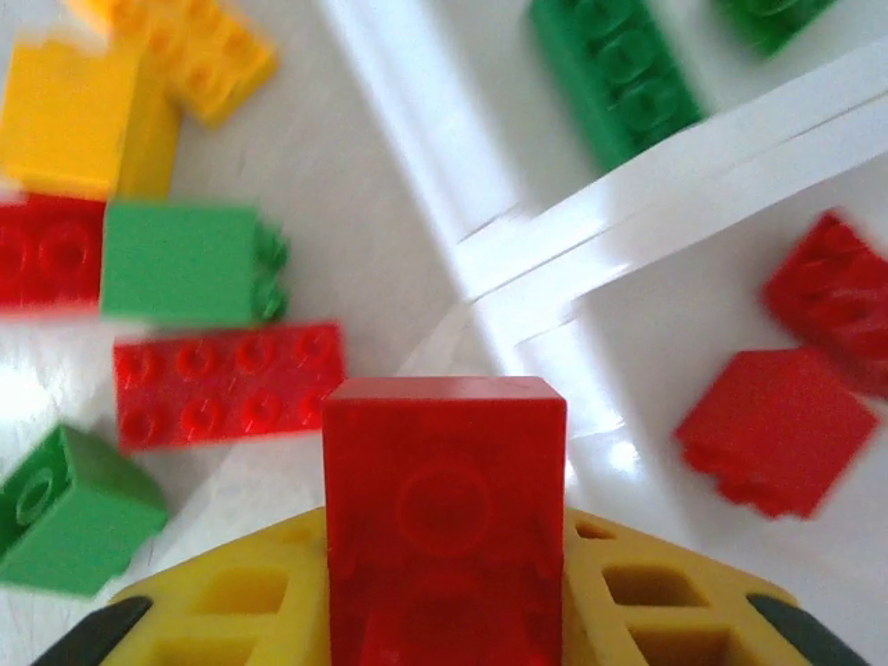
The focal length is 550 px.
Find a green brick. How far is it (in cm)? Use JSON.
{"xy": [181, 264], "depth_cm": 14.3}
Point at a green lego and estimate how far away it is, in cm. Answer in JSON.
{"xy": [615, 65], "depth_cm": 16.3}
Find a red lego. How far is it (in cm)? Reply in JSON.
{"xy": [446, 465], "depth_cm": 6.5}
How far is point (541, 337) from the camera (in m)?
0.139
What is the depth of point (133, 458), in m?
0.167
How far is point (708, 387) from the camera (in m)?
0.182
